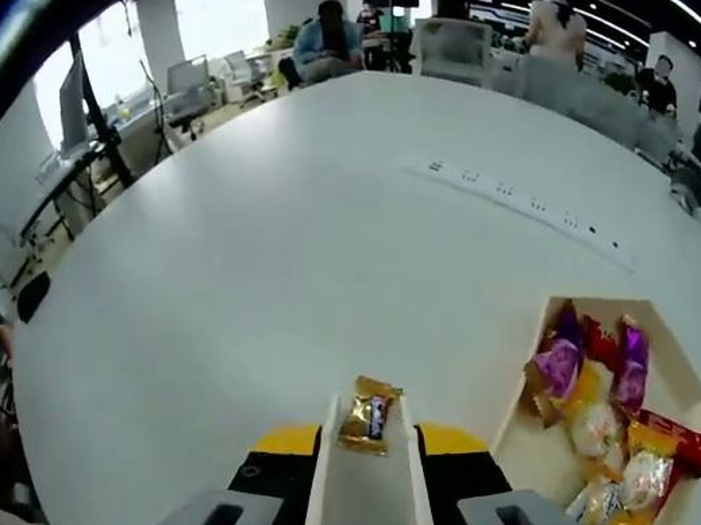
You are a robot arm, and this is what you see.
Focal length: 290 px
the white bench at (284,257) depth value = 23.2 cm
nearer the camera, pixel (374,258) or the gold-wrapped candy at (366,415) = The gold-wrapped candy at (366,415)
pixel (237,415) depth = 14.6 cm
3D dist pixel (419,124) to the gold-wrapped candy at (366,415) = 42.9 cm
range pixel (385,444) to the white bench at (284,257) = 16.2 cm
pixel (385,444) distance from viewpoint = 12.7 cm
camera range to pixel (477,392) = 14.3 cm
